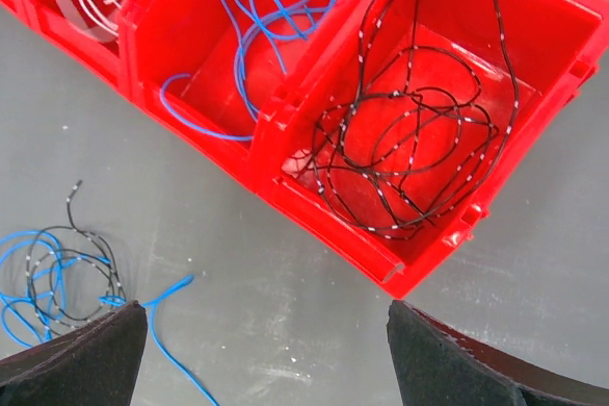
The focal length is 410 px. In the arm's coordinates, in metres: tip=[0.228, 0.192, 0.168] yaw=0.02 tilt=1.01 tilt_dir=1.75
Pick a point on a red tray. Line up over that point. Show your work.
Red tray: pixel (166, 39)
Going straight down, the gripper lands at: (321, 304)
Gap right in the image: about -0.097 m
Gap up in the image: about 0.183 m
Image right, in the arm's axes = (cos(yaw), sin(yaw)) = (cos(0.02), sin(0.02)) = (1.000, 0.020)
Image up, in the arm's axes = (-sin(yaw), cos(yaw)) = (-0.020, 1.000)
Move = gap right * image right + gap up * image up = -0.097 * (1.000, 0.020) + 0.183 * (-0.020, 1.000) = (-0.101, 0.181) m
Target = tip + move = (0.228, 0.192) + (-0.101, 0.181) = (0.127, 0.373) m
Distance to move = sqrt((-0.101)^2 + 0.181^2) = 0.207 m
Lined up already (within 0.02 m)? 0.207 >= 0.02, so no
